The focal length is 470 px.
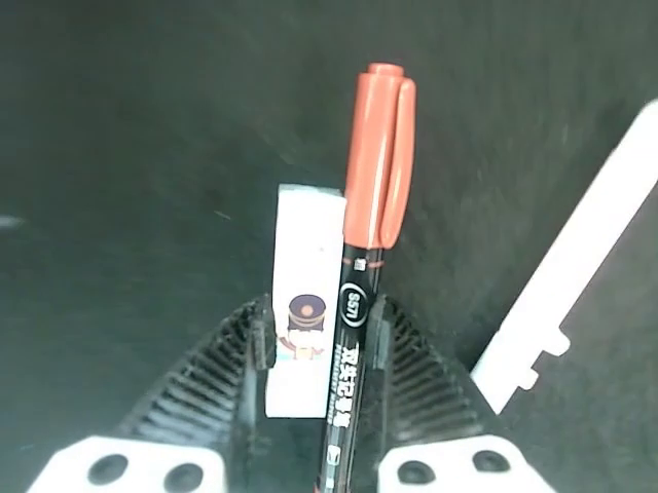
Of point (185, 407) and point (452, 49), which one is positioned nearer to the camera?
point (185, 407)

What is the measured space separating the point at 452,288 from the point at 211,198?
0.103 m

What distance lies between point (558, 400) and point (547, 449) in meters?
0.020

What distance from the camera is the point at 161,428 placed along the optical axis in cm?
8.6

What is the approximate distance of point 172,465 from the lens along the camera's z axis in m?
0.076

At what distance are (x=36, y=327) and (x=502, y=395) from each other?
0.220 meters

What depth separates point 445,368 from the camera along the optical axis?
0.104 metres

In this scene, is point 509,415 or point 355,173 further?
point 509,415

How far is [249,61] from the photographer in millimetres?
179

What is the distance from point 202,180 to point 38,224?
0.306ft

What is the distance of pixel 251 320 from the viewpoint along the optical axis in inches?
4.97

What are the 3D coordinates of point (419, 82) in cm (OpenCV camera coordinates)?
(3.3, -5.4, 16.1)

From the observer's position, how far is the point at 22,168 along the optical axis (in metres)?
0.221

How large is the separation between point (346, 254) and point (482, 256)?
0.062m

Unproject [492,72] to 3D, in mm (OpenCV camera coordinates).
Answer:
(56, -55, 154)

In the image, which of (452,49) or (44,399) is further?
(44,399)

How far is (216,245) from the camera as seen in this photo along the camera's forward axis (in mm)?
198

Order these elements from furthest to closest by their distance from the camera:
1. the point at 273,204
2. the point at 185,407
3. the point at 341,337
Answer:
the point at 273,204, the point at 341,337, the point at 185,407

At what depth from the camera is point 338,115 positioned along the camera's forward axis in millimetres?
172

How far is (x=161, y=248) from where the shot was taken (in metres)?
0.207

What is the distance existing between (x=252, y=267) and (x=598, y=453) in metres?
0.145

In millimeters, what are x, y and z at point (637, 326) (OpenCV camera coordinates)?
(103, 28, 154)

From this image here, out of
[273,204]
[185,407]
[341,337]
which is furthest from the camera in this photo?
[273,204]
